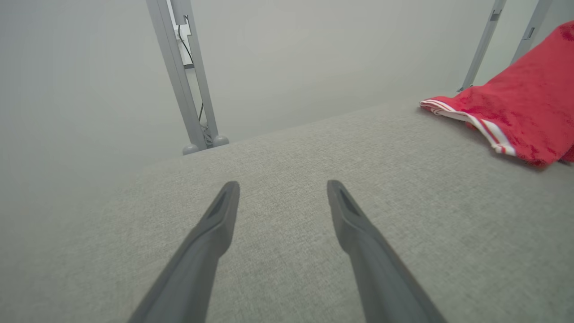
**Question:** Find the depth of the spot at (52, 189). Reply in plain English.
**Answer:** 443 mm.

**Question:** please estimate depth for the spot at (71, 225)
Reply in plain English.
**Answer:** Somewhere near 175 mm.

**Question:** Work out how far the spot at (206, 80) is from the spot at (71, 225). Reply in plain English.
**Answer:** I'd say 392 mm.

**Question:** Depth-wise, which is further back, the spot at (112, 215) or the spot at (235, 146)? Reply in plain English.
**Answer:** The spot at (235, 146) sits farther back.

